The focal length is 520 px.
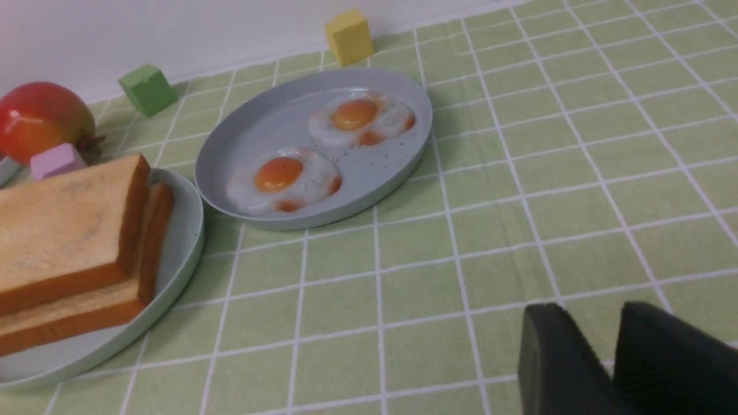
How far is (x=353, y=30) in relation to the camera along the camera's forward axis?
49.2 cm

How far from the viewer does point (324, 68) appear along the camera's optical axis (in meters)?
0.517

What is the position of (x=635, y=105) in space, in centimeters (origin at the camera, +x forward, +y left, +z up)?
(36.9, -17.9, 7.9)

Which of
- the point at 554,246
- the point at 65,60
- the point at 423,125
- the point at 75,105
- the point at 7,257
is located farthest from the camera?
the point at 65,60

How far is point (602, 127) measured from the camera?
0.360 meters

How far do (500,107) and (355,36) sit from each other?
6.79 inches

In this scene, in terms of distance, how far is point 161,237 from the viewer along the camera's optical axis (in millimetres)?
370

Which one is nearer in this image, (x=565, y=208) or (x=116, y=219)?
(x=565, y=208)

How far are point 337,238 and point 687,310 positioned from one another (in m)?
0.199

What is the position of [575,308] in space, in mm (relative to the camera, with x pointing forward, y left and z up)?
(265, -99, -46)

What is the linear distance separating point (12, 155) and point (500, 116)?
1.342 ft

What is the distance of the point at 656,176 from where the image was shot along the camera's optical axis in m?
0.317

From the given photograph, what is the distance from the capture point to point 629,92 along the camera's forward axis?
1.248 ft

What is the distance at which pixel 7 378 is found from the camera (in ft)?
1.030

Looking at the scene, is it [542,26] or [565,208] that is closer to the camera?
[565,208]

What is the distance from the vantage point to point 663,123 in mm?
348

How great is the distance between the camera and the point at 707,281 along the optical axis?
0.259 metres

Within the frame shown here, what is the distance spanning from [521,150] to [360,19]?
0.224 meters

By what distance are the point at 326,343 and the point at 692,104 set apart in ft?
0.951

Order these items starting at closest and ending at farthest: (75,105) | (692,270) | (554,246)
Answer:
(692,270)
(554,246)
(75,105)

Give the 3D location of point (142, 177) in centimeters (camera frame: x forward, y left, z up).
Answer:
(38.2, 17.3, 2.9)

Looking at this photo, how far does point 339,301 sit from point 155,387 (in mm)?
110
